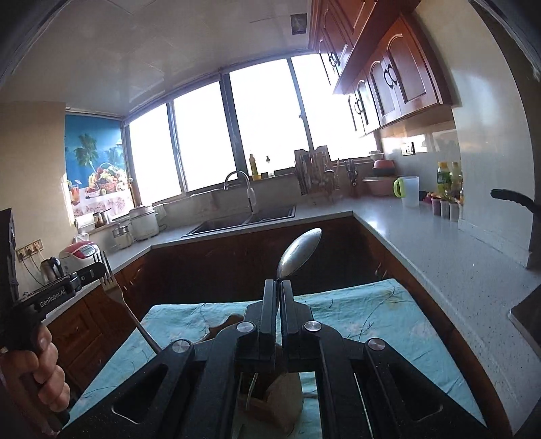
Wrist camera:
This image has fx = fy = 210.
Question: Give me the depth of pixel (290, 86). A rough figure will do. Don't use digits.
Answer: Five feet.

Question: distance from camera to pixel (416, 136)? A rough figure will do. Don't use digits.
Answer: Three feet.

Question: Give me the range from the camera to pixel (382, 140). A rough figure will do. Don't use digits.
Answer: Five feet.

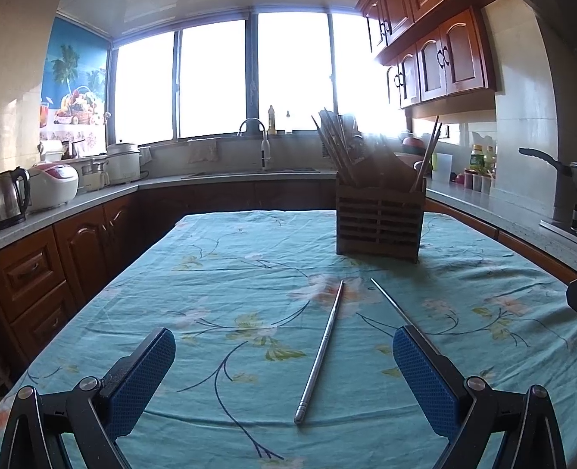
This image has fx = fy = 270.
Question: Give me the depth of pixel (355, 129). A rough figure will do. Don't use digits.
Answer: Six feet.

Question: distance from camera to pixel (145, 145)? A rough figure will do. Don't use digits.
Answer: Six feet.

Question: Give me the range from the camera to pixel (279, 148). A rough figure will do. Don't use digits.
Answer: Six feet.

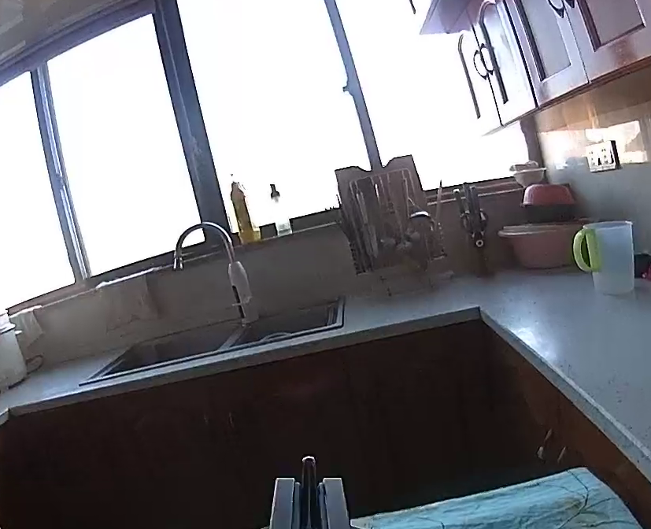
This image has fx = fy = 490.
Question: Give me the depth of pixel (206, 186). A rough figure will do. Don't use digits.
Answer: Six feet.

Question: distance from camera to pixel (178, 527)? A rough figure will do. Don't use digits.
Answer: Four feet.

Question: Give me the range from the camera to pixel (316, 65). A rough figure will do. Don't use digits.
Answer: Six feet.

